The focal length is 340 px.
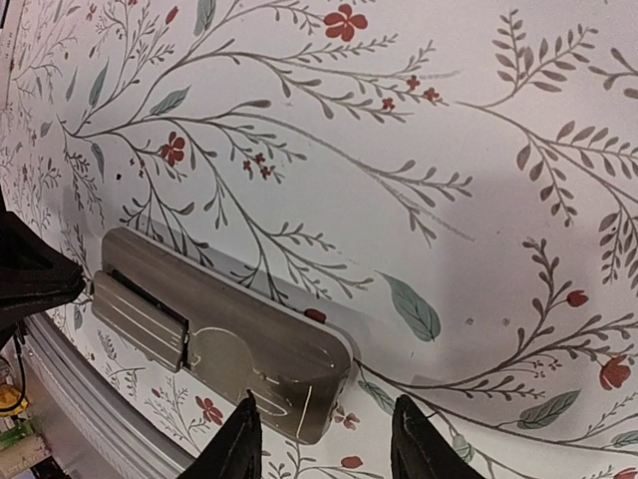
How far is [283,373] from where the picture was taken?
0.102 metres

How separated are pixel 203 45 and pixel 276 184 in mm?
70

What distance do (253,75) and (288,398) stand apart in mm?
113

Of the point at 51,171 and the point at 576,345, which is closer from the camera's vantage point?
the point at 576,345

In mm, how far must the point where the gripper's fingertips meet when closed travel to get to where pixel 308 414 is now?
13

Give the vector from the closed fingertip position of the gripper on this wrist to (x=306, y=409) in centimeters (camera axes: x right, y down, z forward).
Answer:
(-0.6, 0.4, 0.9)

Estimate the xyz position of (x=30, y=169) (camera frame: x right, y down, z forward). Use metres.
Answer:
(-0.267, -0.062, 0.229)

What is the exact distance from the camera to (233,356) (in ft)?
0.357

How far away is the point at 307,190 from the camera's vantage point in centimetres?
11.1

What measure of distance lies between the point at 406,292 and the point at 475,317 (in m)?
0.023

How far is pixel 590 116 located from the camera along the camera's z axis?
0.069m

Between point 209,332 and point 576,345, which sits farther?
point 209,332

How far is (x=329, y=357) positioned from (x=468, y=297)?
0.046 m

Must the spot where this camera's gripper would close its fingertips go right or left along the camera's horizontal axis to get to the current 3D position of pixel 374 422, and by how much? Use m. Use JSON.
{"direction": "right", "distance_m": 0.019}

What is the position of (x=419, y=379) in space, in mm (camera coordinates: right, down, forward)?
(33, 48, 105)

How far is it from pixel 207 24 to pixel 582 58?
5.39 inches

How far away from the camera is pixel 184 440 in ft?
0.583

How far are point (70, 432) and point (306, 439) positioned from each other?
0.449 meters

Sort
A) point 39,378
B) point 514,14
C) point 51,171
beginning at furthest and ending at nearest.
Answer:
1. point 39,378
2. point 51,171
3. point 514,14

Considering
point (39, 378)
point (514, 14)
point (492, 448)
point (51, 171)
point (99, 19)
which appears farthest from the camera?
point (39, 378)

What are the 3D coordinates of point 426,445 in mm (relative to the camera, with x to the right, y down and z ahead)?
(24, 47, 64)

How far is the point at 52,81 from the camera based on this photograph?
192 millimetres

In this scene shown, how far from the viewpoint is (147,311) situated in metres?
0.122

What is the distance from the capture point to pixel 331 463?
129 millimetres

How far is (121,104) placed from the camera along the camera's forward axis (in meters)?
0.150

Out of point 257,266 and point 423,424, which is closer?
point 423,424

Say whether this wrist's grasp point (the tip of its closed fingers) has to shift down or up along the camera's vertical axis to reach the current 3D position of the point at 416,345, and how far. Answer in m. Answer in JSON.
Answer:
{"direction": "up", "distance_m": 0.017}
